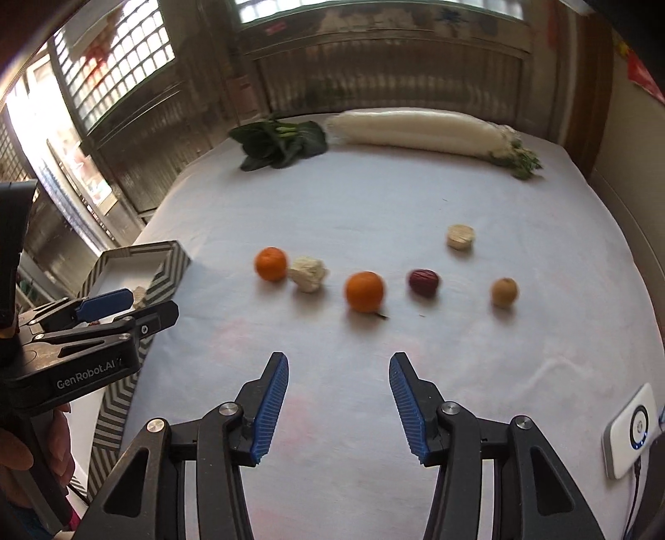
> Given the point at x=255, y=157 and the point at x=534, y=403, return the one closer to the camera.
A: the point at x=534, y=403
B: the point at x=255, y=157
A: the point at x=534, y=403
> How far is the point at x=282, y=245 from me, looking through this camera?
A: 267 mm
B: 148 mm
A: 267 mm
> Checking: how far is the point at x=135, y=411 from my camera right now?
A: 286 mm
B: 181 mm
B: 181 mm
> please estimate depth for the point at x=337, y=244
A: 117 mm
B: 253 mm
B: 253 mm
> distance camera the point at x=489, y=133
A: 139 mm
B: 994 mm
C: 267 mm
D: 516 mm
C: 267 mm
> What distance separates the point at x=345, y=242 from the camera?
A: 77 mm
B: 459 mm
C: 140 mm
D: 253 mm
D: 253 mm
